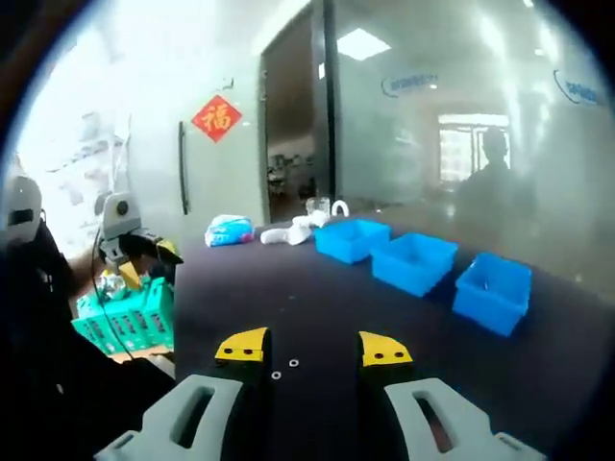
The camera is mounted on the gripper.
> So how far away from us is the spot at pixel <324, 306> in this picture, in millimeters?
About 284 mm from the camera.
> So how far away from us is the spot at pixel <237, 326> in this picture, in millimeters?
About 239 mm from the camera.
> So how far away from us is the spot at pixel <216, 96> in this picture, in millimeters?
About 1247 mm from the camera.
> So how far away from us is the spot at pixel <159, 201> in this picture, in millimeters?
About 1311 mm from the camera.
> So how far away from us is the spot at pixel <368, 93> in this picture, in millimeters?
About 647 mm from the camera.
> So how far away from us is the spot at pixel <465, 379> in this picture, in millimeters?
About 129 mm from the camera.
